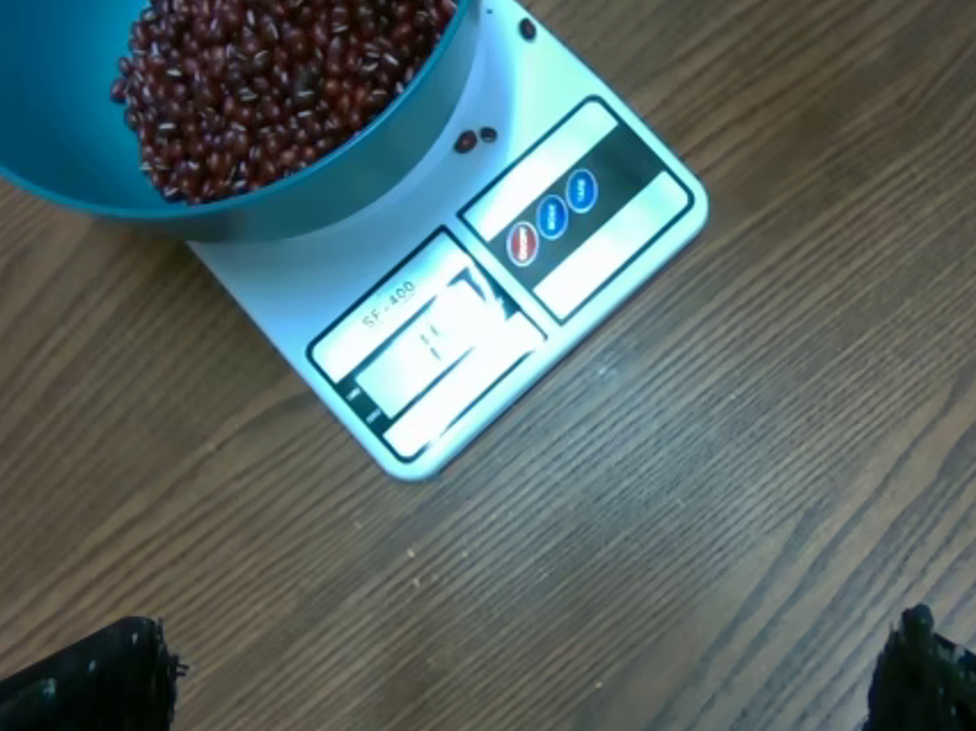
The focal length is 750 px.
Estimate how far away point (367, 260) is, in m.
0.267
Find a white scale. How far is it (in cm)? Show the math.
Pixel: (427, 303)
Opposite edges: (298, 373), (613, 93)
Apparent size = sqrt((613 - 298)^2 + (373 - 93)^2) = 421 px
Actual size: about 15.2 cm
Distance from the camera = focal length * actual size / apparent size = 750 * 15.2 / 421 = 27.1 cm
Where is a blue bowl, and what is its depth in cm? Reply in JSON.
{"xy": [19, 49], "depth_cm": 23.3}
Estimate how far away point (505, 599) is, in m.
0.264
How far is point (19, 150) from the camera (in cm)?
21.0
